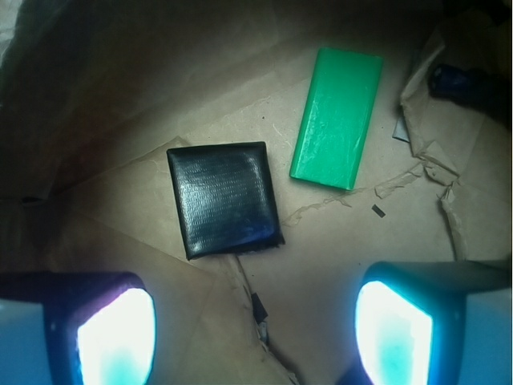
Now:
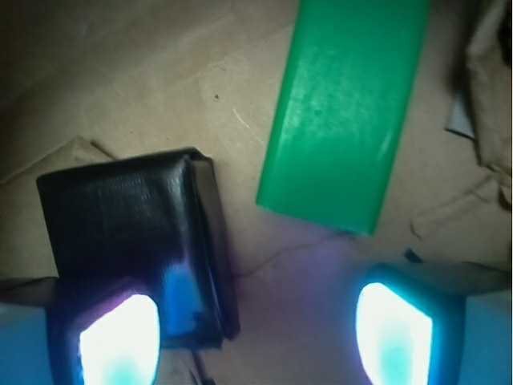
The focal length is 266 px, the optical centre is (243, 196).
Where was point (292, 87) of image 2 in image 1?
[309, 114]
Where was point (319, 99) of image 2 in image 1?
[323, 120]
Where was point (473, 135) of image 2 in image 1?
[408, 140]
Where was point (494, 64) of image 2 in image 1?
[421, 99]
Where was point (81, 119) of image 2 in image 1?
[178, 128]
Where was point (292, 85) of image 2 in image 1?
[309, 113]
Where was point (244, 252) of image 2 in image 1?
[280, 207]
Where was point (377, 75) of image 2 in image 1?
[353, 109]
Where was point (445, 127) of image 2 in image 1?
[392, 136]
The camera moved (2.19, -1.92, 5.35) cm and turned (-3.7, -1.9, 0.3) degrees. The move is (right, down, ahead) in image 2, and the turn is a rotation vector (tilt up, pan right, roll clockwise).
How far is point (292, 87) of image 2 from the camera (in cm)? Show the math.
Same point in image 1: (309, 114)
Lens distortion: small
Without the rotation = (309, 114) rotated by (3.7, 1.9, -0.3) degrees = (320, 94)
Shift in x = 320 - 292 = 28 px
Pixels from centre = 320 - 243 = 77 px
Depth = (focal length * move right - pixels from centre * move ahead) / shift = (266 * 2.19 - 77 * 5.35) / 28 = (582.54 - 411.95) / 28 = 170.59 / 28 = 6.1 cm
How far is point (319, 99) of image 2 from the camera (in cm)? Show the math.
Same point in image 1: (323, 120)
Lens distortion: small
Without the rotation = (323, 120) rotated by (3.7, 1.9, -0.3) degrees = (334, 100)
Shift in x = 334 - 319 = 15 px
Pixels from centre = 334 - 243 = 91 px
Depth = (focal length * move right - pixels from centre * move ahead) / shift = (266 * 2.19 - 91 * 5.35) / 15 = (582.54 - 486.85) / 15 = 95.69 / 15 = 6.4 cm
